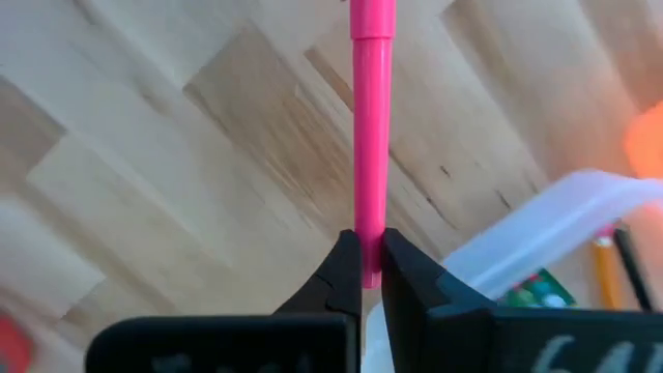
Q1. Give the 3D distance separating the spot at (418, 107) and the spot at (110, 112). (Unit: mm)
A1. 119 mm or so.

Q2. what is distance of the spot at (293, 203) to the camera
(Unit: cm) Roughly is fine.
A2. Its depth is about 14 cm.

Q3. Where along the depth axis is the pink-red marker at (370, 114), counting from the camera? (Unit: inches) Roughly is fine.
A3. That's 3 in.

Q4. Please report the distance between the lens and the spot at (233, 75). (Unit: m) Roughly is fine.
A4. I'd say 0.13 m.

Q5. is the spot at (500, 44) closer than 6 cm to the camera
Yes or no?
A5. No

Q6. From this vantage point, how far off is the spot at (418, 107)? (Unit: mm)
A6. Roughly 134 mm from the viewpoint.

